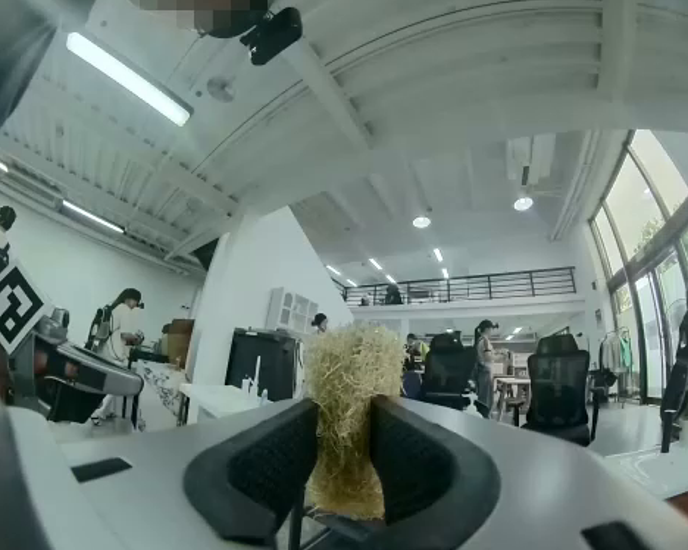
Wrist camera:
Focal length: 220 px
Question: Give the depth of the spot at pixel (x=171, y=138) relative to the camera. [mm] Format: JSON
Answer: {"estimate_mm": 1726}

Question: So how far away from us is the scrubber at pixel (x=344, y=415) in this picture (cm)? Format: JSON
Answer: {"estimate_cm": 9.1}

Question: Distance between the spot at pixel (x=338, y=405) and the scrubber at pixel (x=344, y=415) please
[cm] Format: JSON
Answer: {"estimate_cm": 0.6}

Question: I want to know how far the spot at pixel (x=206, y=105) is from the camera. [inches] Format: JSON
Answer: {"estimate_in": 56.5}

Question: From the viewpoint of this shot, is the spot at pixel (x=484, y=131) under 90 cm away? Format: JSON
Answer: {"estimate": false}

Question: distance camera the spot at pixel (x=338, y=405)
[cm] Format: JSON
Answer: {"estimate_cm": 9.2}

